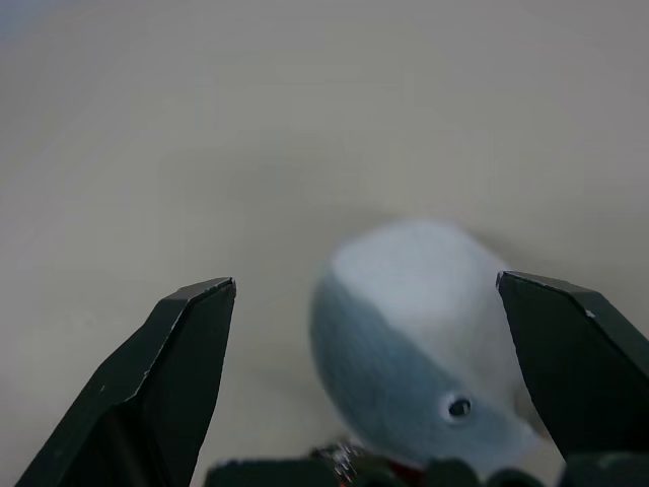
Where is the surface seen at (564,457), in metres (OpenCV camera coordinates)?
(0.049, 0.042, 0.078)

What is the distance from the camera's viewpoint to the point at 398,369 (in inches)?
4.38

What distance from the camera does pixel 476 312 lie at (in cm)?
11.2

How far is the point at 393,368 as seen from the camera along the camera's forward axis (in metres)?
0.11

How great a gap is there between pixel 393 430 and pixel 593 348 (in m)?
0.05

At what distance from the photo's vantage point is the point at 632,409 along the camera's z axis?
63mm

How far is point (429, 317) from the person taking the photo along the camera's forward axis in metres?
0.12

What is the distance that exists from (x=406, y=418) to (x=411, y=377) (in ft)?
0.04

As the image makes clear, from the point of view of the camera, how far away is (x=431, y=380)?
0.352 feet

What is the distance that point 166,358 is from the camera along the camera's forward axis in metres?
0.07

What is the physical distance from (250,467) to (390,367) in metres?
0.07

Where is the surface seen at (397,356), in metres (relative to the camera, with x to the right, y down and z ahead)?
(0.022, 0.032, 0.113)

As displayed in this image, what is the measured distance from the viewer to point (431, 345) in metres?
0.11

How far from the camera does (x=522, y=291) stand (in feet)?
0.31

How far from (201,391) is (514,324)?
0.243 feet

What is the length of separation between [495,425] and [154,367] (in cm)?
8.7

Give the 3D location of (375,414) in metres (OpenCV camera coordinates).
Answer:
(0.015, 0.047, 0.108)
